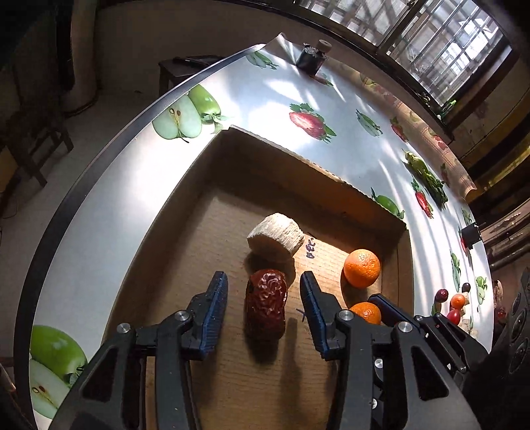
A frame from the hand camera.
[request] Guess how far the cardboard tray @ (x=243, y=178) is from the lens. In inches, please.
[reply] about 6.6 inches
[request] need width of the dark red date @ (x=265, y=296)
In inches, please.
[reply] about 0.9 inches
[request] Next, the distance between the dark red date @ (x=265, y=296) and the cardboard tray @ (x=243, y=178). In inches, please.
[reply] about 3.9 inches
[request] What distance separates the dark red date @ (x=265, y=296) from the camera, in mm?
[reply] about 109 millimetres
